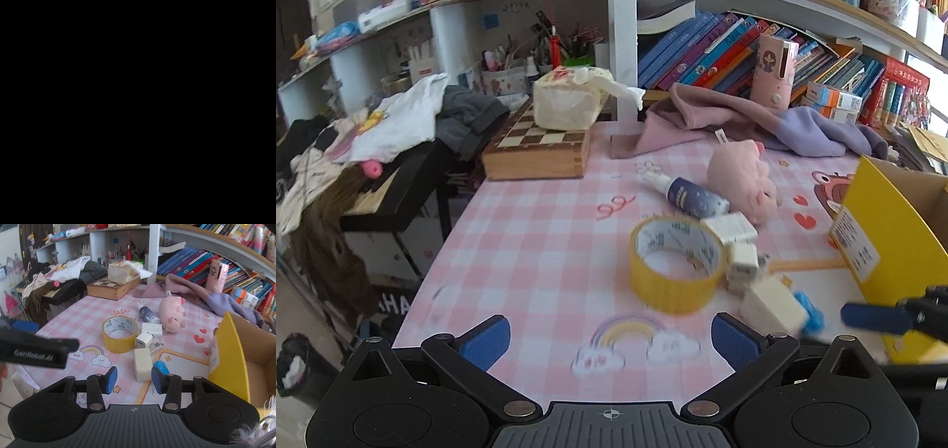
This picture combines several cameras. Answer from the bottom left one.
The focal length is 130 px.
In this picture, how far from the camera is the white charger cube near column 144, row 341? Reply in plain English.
The white charger cube near column 144, row 341 sits about 257 millimeters away.
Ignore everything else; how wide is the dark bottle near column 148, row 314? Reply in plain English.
Approximately 36 millimeters.
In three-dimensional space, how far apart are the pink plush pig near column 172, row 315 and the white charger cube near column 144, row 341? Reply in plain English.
Just about 114 millimeters.
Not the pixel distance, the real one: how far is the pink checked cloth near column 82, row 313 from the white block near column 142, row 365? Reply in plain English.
286 millimeters
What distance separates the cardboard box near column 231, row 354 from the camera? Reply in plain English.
165 millimeters from the camera.
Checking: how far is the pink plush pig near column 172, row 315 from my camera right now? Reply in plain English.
About 310 millimeters.
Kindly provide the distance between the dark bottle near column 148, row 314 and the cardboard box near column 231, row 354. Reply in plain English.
Straight line: 233 millimeters.
